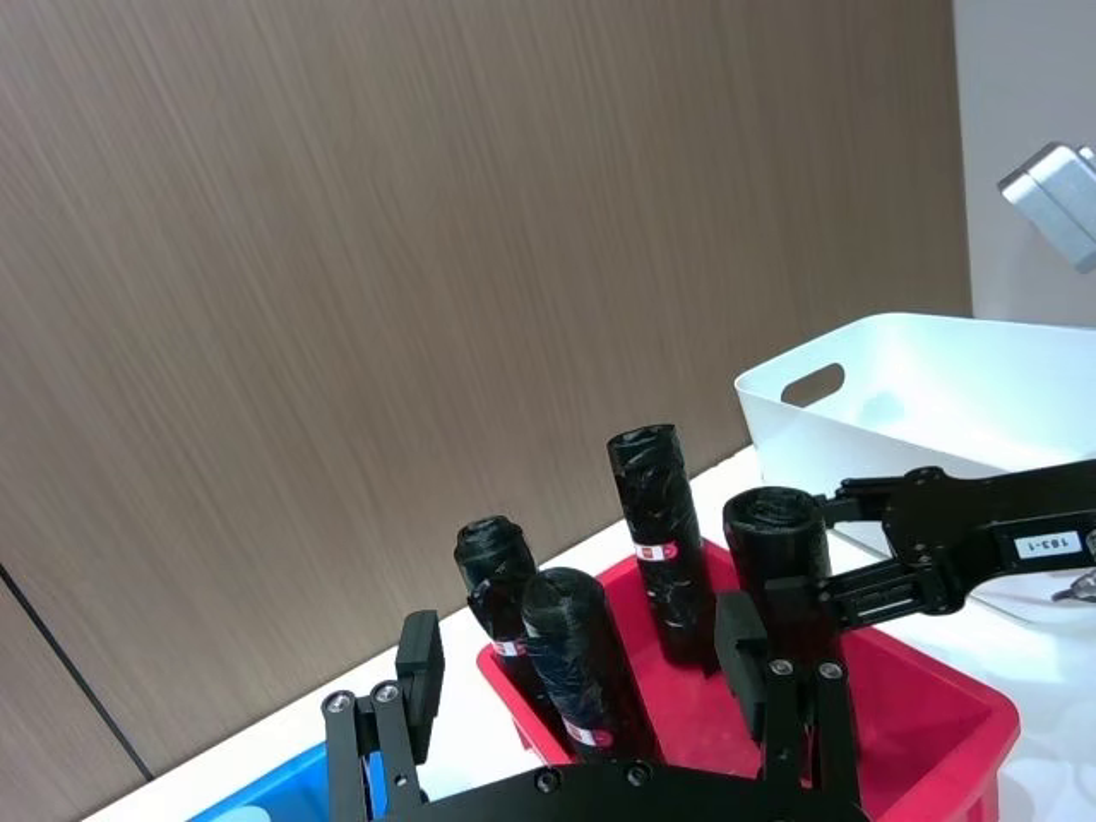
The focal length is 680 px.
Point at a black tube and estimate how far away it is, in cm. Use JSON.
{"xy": [576, 649], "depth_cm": 29.3}
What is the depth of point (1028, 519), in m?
0.266
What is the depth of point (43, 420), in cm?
44.1
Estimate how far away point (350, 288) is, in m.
0.514
